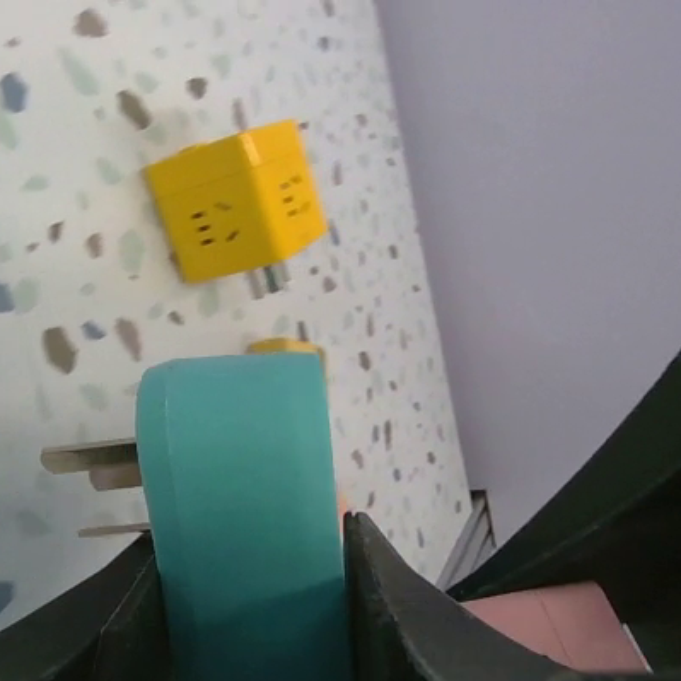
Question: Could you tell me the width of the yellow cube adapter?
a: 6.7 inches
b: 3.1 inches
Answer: b

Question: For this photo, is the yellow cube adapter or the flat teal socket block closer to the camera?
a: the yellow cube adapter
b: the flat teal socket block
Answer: b

